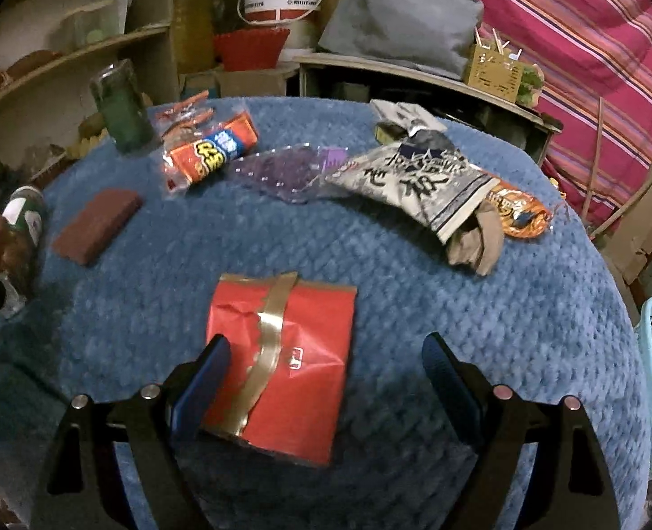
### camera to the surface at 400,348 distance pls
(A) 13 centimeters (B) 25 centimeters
(A)

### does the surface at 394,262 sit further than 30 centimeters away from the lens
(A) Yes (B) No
(B)

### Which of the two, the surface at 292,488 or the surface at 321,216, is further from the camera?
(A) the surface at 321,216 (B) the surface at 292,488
(A)

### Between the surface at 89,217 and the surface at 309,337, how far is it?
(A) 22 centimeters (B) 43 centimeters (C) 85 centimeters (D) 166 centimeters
(A)

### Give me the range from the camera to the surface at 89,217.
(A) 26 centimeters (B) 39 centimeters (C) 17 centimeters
(C)

